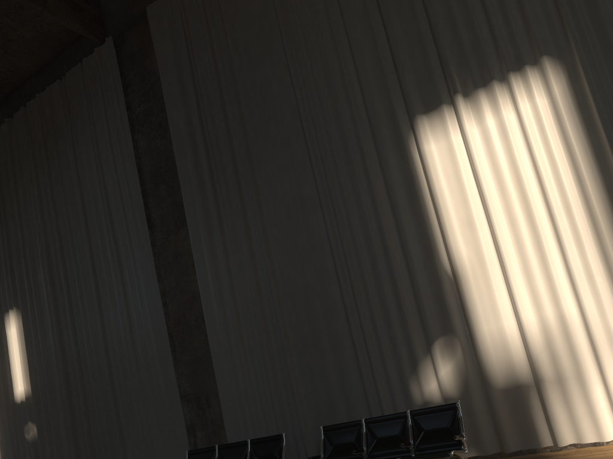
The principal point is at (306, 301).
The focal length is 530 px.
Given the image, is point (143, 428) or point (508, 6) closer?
point (508, 6)

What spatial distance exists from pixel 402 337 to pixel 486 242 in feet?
5.25

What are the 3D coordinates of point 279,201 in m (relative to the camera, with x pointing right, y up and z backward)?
(-0.40, 1.51, -7.99)

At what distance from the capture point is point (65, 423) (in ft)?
34.5

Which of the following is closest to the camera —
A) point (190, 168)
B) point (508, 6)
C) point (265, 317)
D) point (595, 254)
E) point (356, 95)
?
point (595, 254)

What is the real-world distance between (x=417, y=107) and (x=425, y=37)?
0.92m

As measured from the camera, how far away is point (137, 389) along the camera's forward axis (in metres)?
9.49

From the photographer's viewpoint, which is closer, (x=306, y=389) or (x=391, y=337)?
(x=391, y=337)

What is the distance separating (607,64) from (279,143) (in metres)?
4.34

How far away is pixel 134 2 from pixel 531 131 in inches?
314

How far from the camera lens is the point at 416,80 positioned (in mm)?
6910

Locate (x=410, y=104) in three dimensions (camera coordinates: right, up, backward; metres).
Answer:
(1.36, 2.57, -6.90)

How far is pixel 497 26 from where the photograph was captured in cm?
638

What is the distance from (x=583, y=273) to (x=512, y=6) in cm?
334

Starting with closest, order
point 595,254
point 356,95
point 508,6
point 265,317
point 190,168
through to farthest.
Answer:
point 595,254
point 508,6
point 356,95
point 265,317
point 190,168

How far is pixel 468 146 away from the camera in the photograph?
6.49 meters

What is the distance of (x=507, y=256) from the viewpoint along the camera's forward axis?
20.4 ft

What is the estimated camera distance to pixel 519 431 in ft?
20.2

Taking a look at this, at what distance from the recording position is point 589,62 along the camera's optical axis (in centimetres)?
590

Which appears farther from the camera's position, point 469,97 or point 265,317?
point 265,317

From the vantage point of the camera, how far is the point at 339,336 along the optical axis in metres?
7.39

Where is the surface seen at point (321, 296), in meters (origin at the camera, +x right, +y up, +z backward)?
(0.21, 0.06, -7.59)

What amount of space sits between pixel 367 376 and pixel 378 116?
3.55 meters
